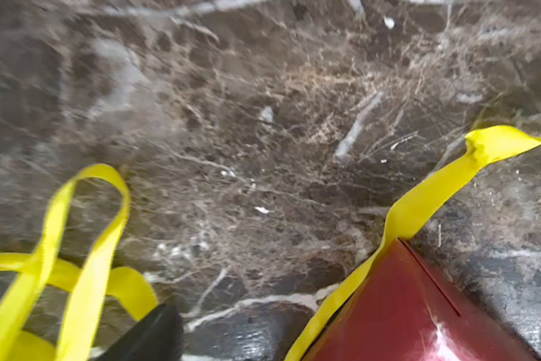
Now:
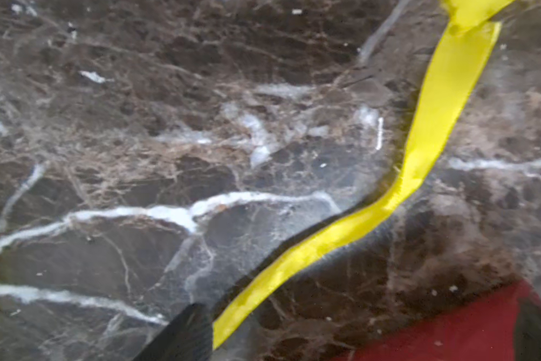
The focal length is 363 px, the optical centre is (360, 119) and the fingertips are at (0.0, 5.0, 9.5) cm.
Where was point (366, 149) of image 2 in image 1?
[431, 246]
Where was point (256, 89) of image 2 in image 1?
[359, 211]
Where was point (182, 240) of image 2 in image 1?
[308, 318]
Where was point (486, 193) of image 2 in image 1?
[519, 275]
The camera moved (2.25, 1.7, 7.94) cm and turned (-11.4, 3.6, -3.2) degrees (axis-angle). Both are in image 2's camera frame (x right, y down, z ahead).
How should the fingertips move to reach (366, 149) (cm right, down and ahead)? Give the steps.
In image 1: (431, 246)
Lens distortion: small
With the camera's turn undone = (431, 246) rotated by (11.4, -3.6, 3.2) degrees = (400, 171)
Disparity in x = 400 - 366 = 34 px
Pixels from centre = 400 - 360 = 40 px
Depth = (focal length * move right - pixels from centre * move ahead) / disparity = (363 * 2.25 - 40 * 7.94) / 34 = (816.75 - 317.6) / 34 = 499.15 / 34 = 14.7 cm
Right of the camera = (x - centre x) * depth / focal length = (366 - 360) * 14.7 / 363 = 0.2 cm
Down from the camera = (y - centre y) * depth / focal length = (149 - 119) * 14.7 / 363 = 1.2 cm
From the fingertips = (right, down, depth) - fingertips = (0.2, 1.2, 14.7) - (0.0, 5.0, 9.5) = (0.2, -3.8, 5.2) cm
Is that point where the fingertips would close? no
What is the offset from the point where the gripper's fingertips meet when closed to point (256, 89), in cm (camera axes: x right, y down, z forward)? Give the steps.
In image 1: (359, 211)
Lens distortion: small
With the camera's turn undone = (359, 211) rotated by (11.4, -3.6, 3.2) degrees = (333, 136)
Disparity in x = 333 - 256 = 77 px
Pixels from centre = 333 - 360 = -27 px
Depth = (focal length * move right - pixels from centre * move ahead) / disparity = (363 * 2.25 - (-27) * 7.94) / 77 = (816.75 - (-214.38)) / 77 = 1031.13 / 77 = 13.4 cm
Right of the camera = (x - centre x) * depth / focal length = (256 - 360) * 13.4 / 363 = -3.8 cm
Down from the camera = (y - centre y) * depth / focal length = (89 - 119) * 13.4 / 363 = -1.1 cm
From the fingertips = (right, down, depth) - fingertips = (-3.8, -1.1, 13.4) - (0.0, 5.0, 9.5) = (-3.8, -6.1, 3.9) cm
Is that point where the fingertips would close? no
